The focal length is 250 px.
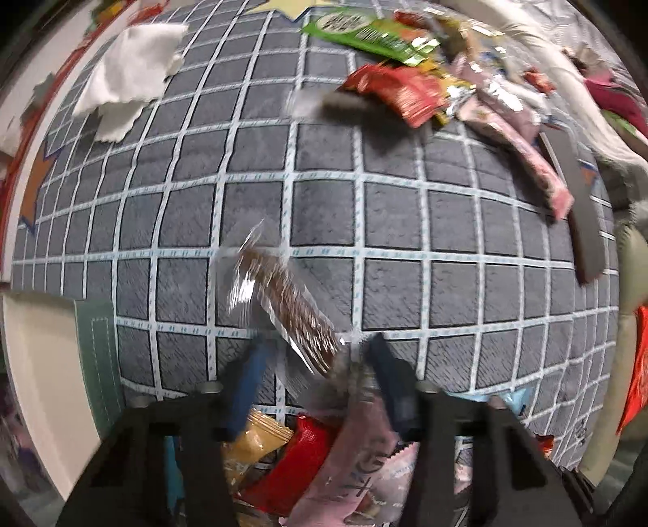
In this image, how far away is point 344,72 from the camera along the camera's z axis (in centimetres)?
13.7

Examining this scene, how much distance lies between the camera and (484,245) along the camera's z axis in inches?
5.11

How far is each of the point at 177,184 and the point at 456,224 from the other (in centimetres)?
17.1

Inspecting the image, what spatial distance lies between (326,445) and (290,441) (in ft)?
0.07

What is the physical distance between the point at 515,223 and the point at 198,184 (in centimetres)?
21.0

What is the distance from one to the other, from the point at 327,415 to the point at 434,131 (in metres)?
0.19

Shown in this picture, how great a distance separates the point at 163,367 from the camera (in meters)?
0.12

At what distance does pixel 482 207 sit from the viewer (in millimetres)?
131

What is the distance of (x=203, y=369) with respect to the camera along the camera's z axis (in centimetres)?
12.2

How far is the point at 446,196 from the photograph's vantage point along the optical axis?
13.1 centimetres

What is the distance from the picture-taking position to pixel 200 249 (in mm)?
126

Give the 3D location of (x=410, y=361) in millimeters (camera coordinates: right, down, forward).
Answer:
(51, 47, 125)

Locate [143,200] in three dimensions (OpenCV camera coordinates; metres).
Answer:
(-0.113, -0.049, 0.127)

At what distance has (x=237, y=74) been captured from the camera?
0.14 metres
